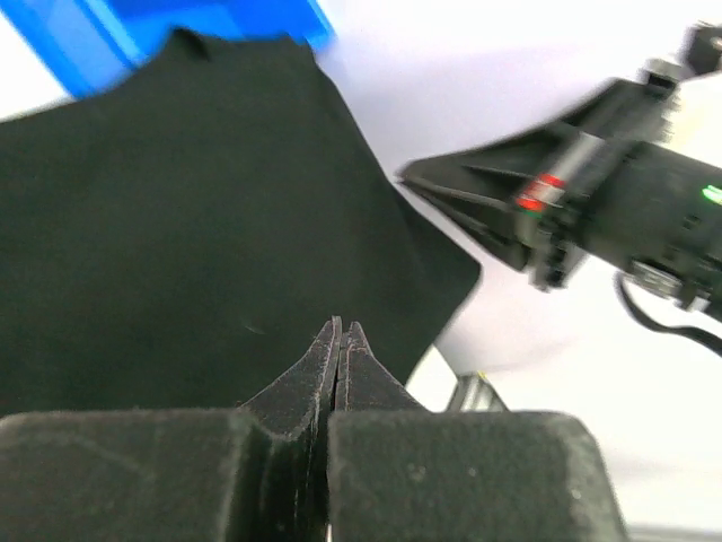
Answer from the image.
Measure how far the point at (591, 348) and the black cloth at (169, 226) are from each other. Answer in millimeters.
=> ~424 mm
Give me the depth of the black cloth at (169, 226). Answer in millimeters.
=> Maybe 221 mm.
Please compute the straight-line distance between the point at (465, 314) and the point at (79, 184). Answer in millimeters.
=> roughly 401 mm
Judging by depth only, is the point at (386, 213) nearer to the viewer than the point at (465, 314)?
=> yes
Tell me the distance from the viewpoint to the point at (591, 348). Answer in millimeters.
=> It's 459 mm away.
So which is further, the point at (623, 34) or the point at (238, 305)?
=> Probably the point at (623, 34).
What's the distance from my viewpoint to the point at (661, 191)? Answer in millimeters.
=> The depth is 175 mm.
